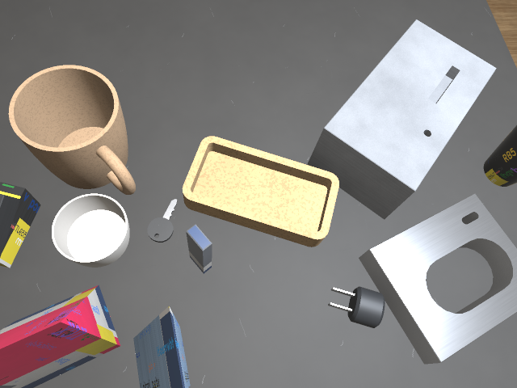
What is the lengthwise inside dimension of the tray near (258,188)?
0.116 m.

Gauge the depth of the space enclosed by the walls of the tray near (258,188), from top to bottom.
0.015 m.

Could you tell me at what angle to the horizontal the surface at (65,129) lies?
81°.

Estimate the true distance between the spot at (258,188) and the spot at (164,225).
0.090 m.

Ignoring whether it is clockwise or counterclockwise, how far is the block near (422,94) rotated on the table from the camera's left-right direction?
53°.

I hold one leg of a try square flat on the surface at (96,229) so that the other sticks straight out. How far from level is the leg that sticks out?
90°.

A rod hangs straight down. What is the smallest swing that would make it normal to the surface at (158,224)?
0°.

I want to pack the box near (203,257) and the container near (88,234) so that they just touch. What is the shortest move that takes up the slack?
0.050 m.

